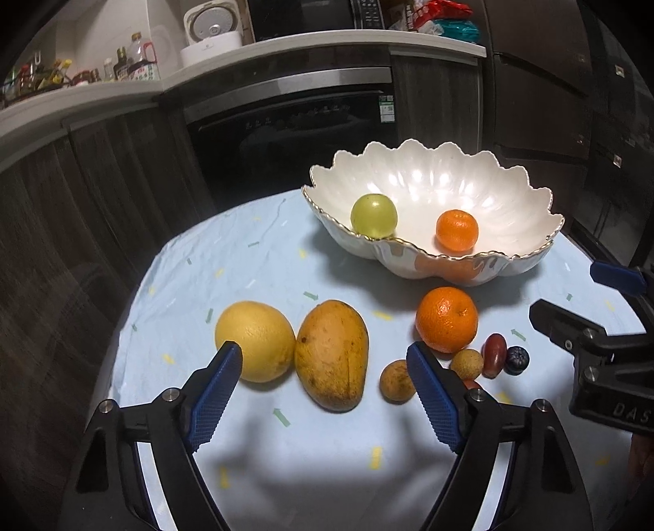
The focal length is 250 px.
Distance (pixel (169, 232), the red date near (495, 354)): 62.7 centimeters
Distance (the mango near (332, 354), the green fruit near (373, 216)): 13.9 centimeters
Distance (the small orange near (456, 230), the light blue cloth near (327, 457)): 21.2 centimeters
Distance (the longan near (467, 363), the white scalloped bowl near (510, 191)): 24.8 centimeters
